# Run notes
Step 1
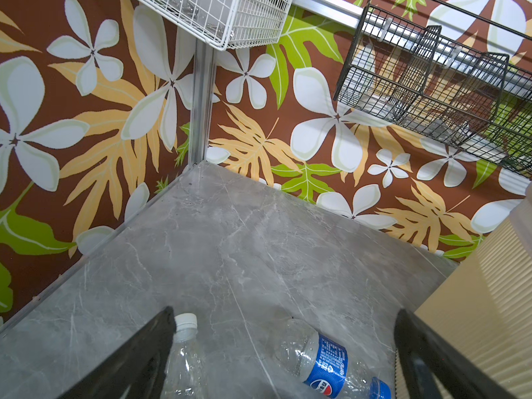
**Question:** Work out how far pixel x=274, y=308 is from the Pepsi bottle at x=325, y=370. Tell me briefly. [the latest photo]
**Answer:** roughly 0.117m

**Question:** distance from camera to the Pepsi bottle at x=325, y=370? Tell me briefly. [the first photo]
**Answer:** It's about 0.272m away.

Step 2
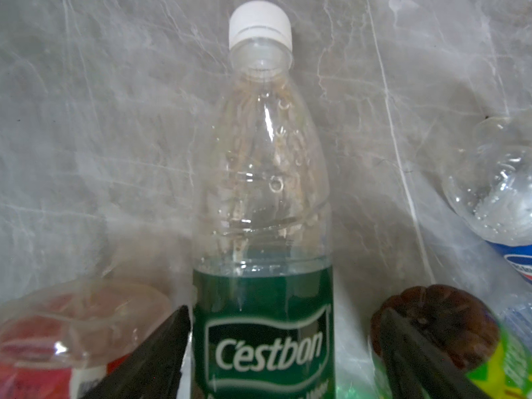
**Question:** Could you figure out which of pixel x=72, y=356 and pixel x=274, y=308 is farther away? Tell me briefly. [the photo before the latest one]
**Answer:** Pixel x=274, y=308 is the farther one.

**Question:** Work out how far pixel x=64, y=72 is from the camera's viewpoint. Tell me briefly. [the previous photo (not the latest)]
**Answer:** It's roughly 0.267m from the lens.

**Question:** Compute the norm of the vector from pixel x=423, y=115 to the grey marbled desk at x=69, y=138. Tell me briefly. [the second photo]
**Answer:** roughly 0.227m

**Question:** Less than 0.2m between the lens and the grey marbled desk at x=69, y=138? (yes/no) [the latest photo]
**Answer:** yes

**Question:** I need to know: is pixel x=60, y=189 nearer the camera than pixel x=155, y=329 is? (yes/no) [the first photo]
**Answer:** no

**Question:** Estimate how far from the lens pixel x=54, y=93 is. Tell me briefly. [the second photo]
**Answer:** Its depth is about 0.142m.

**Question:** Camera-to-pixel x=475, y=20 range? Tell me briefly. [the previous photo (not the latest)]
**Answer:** Somewhere near 0.356m.

